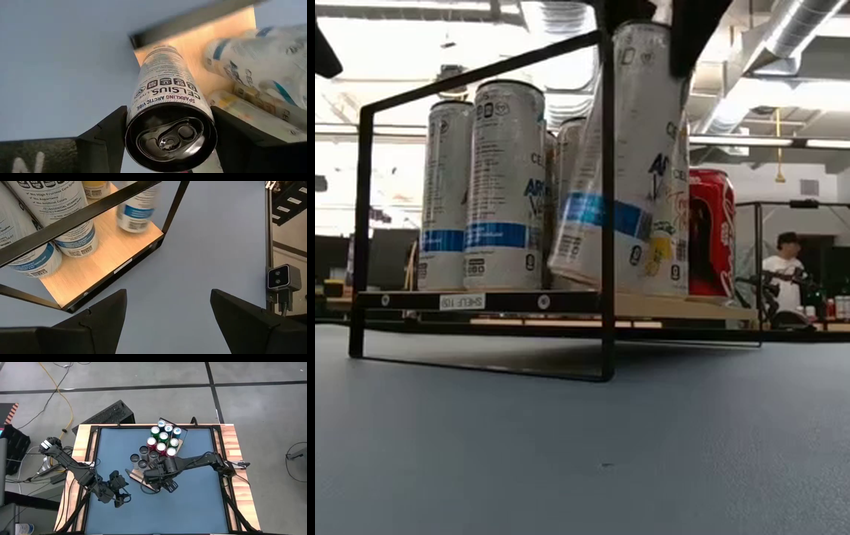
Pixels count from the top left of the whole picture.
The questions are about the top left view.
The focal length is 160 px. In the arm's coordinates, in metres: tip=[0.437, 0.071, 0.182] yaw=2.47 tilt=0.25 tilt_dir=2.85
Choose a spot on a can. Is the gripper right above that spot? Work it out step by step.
Can: pixel (169, 115)
Going straight down, the gripper lands at: (170, 114)
Gap right in the image ≈ -0.009 m
Gap up in the image ≈ 0.012 m
Image right, in the arm's axes = (cos(yaw), sin(yaw)) = (cos(2.47), sin(2.47)) = (-0.783, 0.622)
Image up, in the arm's axes = (-sin(yaw), cos(yaw)) = (-0.622, -0.783)
Move = gap right · image right + gap up · image up = -0.009 · (-0.783, 0.622) + 0.012 · (-0.622, -0.783) = (0.000, -0.015) m
New position = tip + move = (0.437, 0.071) + (0.000, -0.015) = (0.437, 0.056) m
Length of the move = √(0.000² + (-0.015)²) = 0.015 m
Lined up (within 0.02 m)? 0.015 < 0.02, so yes
